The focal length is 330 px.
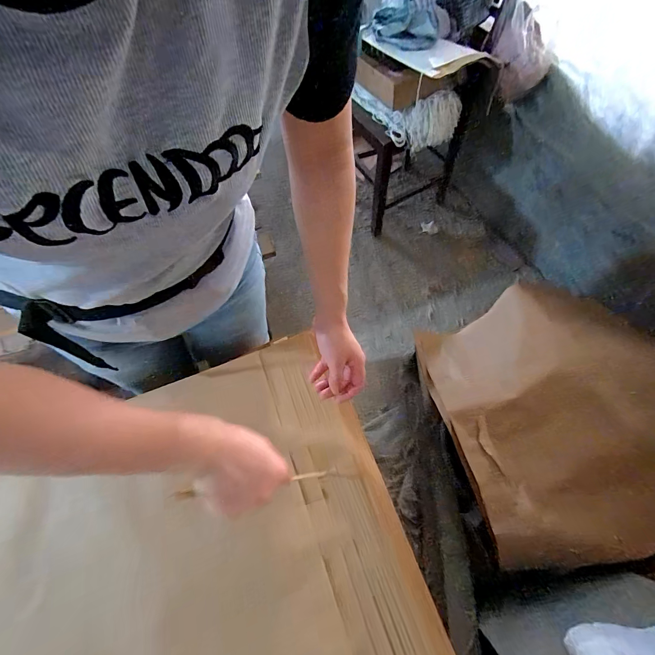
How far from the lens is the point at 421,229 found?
5.104 feet

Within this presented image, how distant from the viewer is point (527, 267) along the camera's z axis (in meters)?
1.305

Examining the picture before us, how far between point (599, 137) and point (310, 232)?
1016 millimetres

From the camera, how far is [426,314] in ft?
4.358

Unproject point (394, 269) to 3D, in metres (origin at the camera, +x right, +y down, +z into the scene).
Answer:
(0.295, -0.259, 1.468)

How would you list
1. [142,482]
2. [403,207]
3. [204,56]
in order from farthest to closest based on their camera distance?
[403,207] > [142,482] > [204,56]

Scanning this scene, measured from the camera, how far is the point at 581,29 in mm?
887

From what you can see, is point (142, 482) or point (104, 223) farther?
point (142, 482)

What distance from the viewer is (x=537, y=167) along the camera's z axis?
116.4 cm

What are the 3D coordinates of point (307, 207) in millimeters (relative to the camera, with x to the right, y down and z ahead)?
(-25, -150, 414)

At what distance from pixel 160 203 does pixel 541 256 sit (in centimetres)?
142.3

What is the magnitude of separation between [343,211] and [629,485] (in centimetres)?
96.0

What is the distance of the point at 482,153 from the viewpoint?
1368 millimetres

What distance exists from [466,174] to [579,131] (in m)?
0.492

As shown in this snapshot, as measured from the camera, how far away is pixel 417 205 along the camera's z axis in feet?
5.174

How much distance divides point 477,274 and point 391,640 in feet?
4.256

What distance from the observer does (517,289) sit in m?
1.169

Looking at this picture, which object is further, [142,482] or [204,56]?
[142,482]

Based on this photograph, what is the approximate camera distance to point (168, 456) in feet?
0.959

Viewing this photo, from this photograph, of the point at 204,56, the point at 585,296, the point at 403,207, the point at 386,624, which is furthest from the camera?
the point at 403,207

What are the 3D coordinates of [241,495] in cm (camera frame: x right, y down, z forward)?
(-8.3, 16.2, 32.0)

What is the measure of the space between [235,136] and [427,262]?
1374 millimetres

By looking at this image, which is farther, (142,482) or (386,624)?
(142,482)
